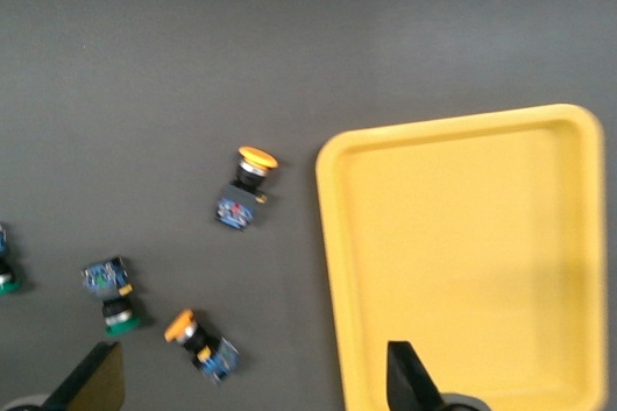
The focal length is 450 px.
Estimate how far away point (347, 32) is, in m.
0.441
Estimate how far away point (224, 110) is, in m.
0.462
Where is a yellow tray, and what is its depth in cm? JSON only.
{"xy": [462, 222], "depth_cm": 46.4}
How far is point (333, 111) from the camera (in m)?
0.455
